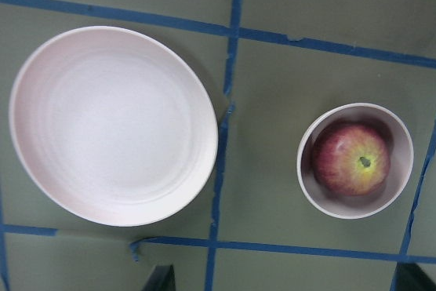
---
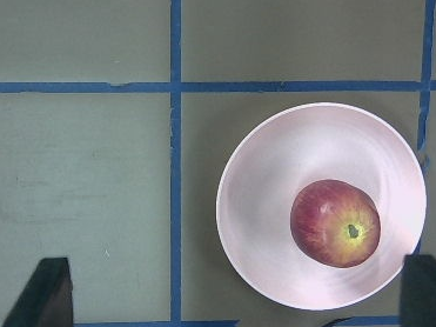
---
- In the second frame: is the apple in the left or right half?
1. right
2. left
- 1
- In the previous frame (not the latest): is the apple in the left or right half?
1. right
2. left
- 1
